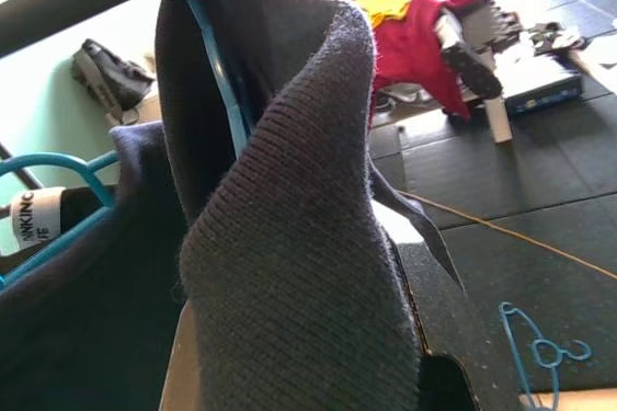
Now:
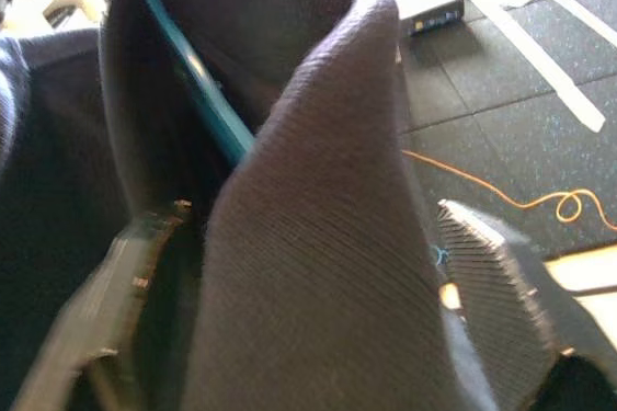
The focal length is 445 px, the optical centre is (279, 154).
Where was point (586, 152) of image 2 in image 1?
out of view
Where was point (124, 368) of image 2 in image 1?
on the gripper
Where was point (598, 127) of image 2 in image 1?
out of view
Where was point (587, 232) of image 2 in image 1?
out of view
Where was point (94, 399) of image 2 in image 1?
on the gripper
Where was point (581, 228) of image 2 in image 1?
out of view
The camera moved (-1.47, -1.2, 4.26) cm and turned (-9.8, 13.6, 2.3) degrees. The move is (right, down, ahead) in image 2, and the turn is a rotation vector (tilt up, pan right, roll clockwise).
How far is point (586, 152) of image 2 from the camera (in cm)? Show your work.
Same point in image 1: out of view, so can't triangulate
Depth by eye ≈ 92.8 cm
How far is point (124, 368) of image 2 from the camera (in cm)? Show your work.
Same point in image 1: it moves with the camera, so can't triangulate
Depth by eye ≈ 6.5 cm
